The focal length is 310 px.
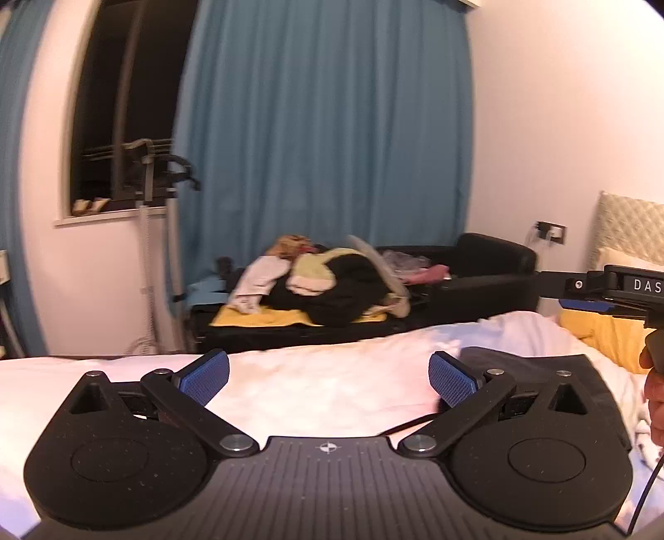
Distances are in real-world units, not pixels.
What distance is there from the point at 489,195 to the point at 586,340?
120.6 centimetres

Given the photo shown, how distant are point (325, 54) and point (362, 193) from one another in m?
0.792

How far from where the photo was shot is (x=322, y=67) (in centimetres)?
132.7

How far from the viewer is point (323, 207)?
1562 mm

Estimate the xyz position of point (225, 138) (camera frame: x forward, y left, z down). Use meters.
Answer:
(1.299, 0.478, -0.658)

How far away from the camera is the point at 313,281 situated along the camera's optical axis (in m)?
1.158

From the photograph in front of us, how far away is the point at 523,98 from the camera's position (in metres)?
1.241

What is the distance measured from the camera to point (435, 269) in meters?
1.628

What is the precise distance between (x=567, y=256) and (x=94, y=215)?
2341 millimetres

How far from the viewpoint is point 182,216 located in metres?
1.285

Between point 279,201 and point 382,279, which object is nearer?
point 382,279

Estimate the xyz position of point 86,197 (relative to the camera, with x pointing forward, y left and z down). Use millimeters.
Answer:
(1285, 1329, -446)

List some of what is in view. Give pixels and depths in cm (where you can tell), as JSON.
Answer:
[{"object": "dark garment", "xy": [535, 366]}, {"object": "dark window", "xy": [120, 104]}, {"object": "yellow pillow", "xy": [602, 337]}, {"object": "black sofa", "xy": [490, 258], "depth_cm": 154.6}, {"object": "white bed", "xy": [332, 374], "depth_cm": 52.6}]

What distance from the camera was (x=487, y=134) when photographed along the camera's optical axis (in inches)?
62.20

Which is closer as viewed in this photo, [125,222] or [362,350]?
[362,350]

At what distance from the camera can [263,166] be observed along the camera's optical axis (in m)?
1.410

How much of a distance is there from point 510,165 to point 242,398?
174.9cm

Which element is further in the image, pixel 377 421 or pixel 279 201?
pixel 279 201
